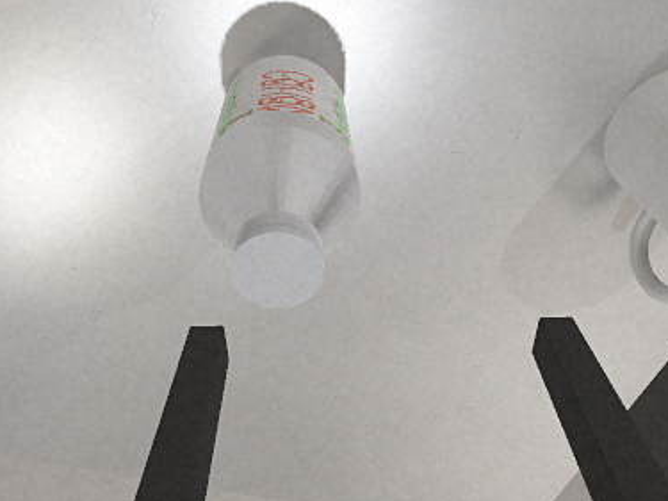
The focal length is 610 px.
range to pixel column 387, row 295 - 394 mm
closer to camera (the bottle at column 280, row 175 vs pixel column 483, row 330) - the bottle at column 280, row 175
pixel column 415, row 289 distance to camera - 392 mm
